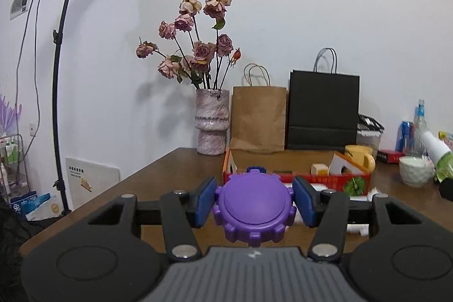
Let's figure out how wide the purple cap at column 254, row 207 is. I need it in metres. 0.045 metres
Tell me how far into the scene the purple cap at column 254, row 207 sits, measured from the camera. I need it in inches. 4.9 inches
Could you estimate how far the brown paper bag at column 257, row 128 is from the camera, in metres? 0.884 metres
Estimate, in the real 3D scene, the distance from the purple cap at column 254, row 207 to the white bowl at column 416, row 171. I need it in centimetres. 62.9 centimetres
